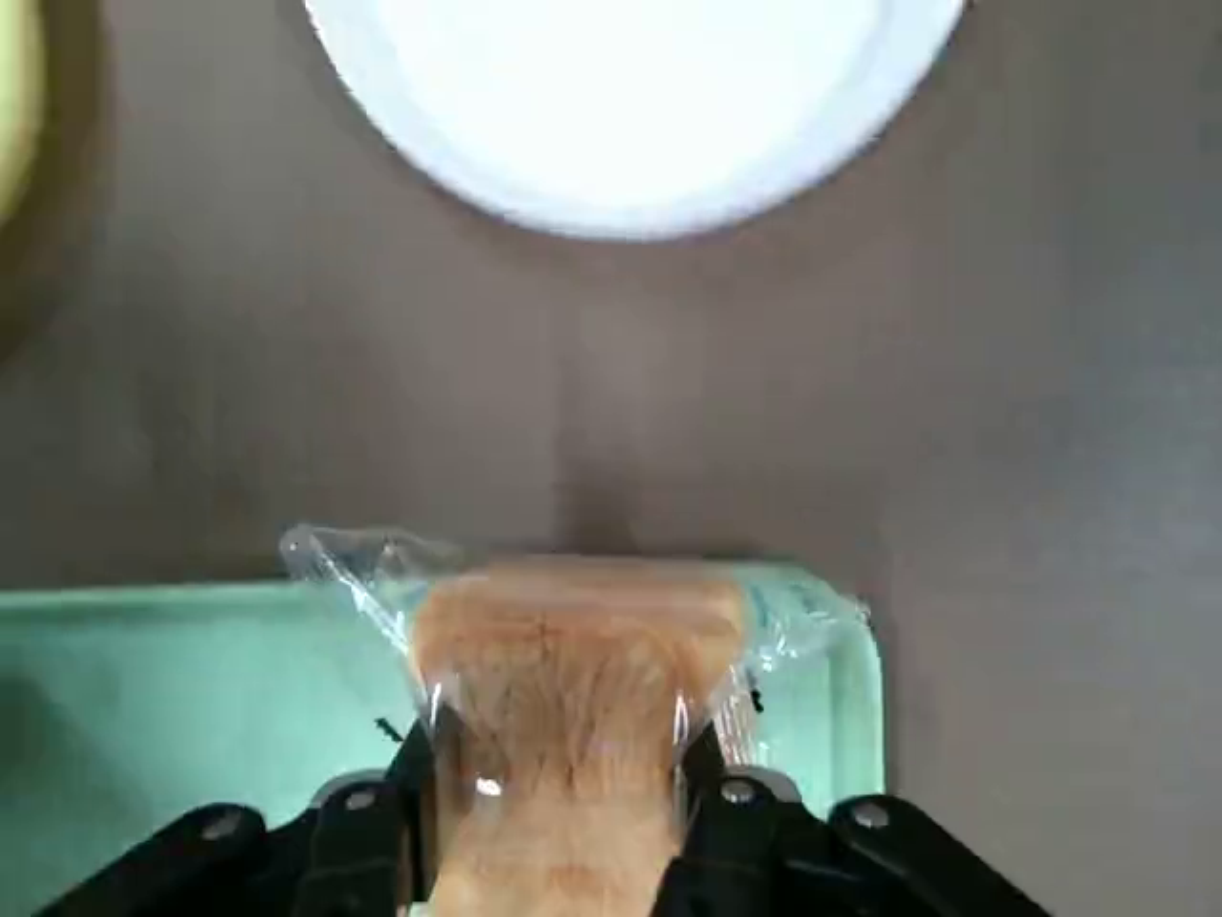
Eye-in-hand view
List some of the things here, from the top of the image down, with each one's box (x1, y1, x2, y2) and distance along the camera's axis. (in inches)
white plate: [306, 0, 964, 239]; 8.5 in
green tray: [0, 585, 884, 915]; 9.9 in

